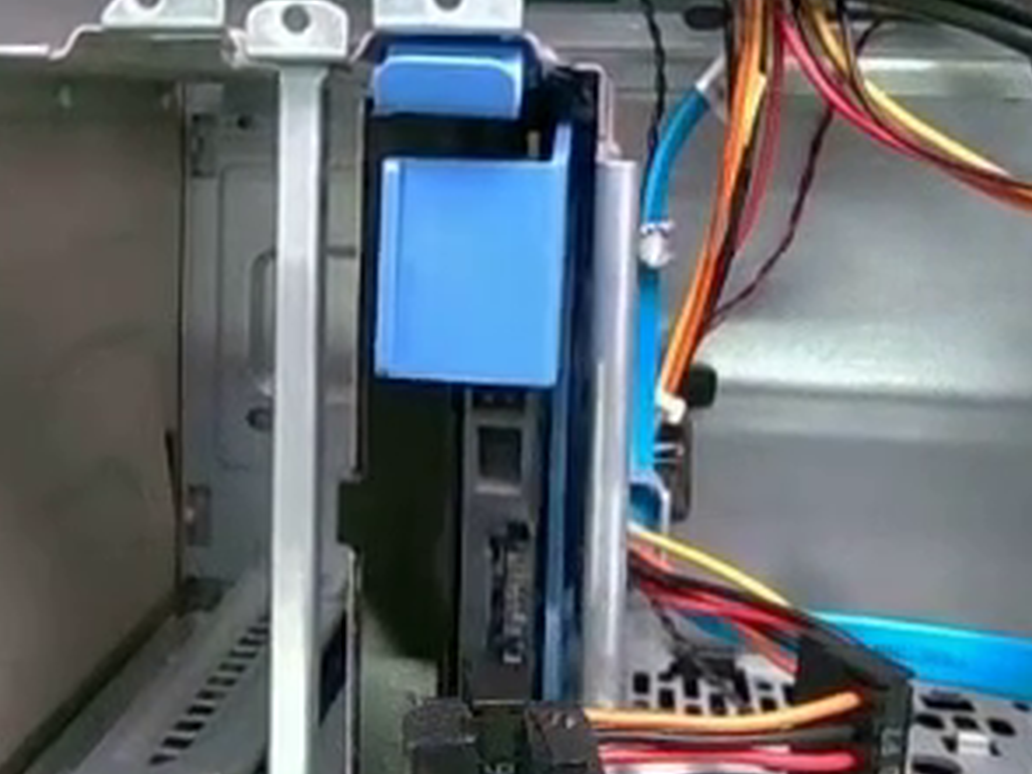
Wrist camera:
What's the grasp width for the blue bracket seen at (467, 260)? 0.022 m
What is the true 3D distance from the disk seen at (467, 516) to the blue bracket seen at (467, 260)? It comes to 0.032 m.
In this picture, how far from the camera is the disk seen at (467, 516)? I'd estimate 0.169 m.
